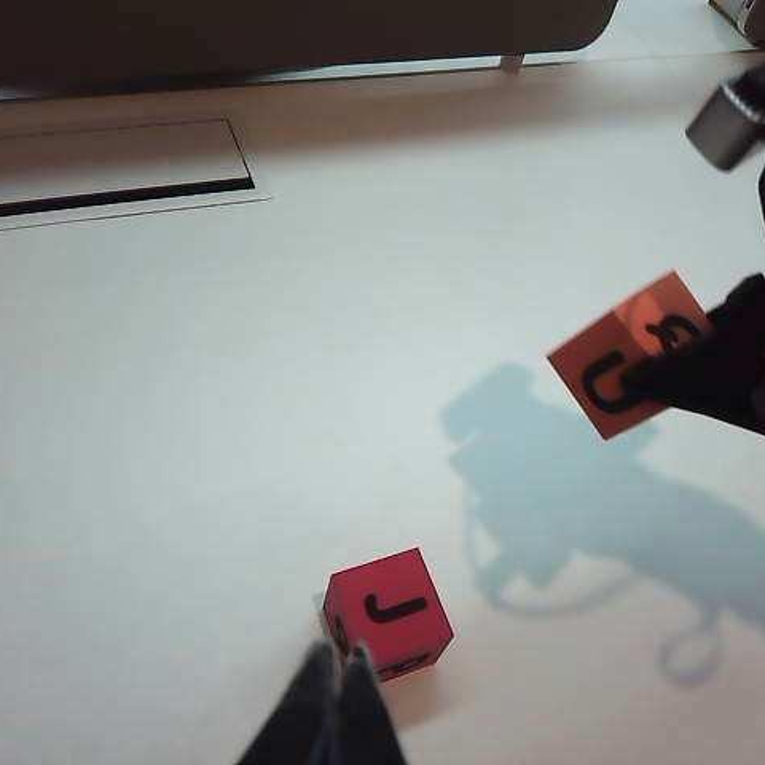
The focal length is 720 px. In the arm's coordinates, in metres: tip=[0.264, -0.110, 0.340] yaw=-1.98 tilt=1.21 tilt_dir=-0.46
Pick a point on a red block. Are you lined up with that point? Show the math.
Red block: pixel (388, 614)
Where the gripper would land, going straight down: below the image
Gap right in the image ~ 0.032 m
Gap up in the image ~ 0.120 m
Image right, in the arm's axes = (cos(yaw), sin(yaw)) = (cos(-1.98), sin(-1.98)) = (-0.398, -0.917)
Image up, in the arm's axes = (-sin(yaw), cos(yaw)) = (0.917, -0.398)
Move = gap right * image right + gap up * image up = 0.032 * (-0.398, -0.917) + 0.120 * (0.917, -0.398) = (0.097, -0.077) m
Target = tip + move = (0.264, -0.110) + (0.097, -0.077) = (0.361, -0.187) m
Distance to move = sqrt(0.097**2 + (-0.077)**2) = 0.124 m
Lined up (within 0.02 m)? 0.124 >= 0.02, so no
